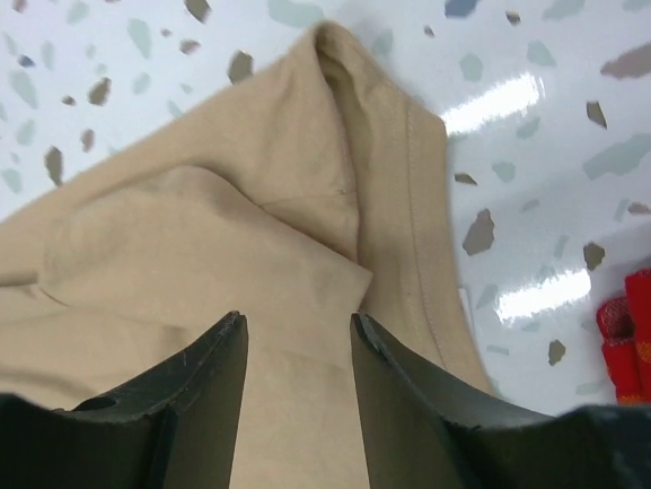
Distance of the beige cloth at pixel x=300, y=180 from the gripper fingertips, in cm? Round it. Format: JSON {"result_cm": 10}
